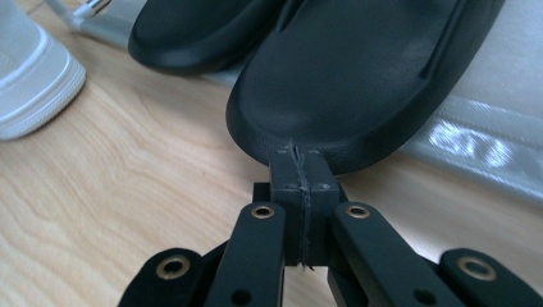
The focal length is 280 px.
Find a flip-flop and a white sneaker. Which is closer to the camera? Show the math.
Flip-flop: at (192, 35), depth ≈ 16.1 cm
White sneaker: at (42, 74), depth ≈ 18.2 cm
Compare the depths: 16.1 < 18.2
Closer to the camera: flip-flop
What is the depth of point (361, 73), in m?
0.117
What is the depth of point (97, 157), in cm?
17.6
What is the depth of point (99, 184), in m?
0.165
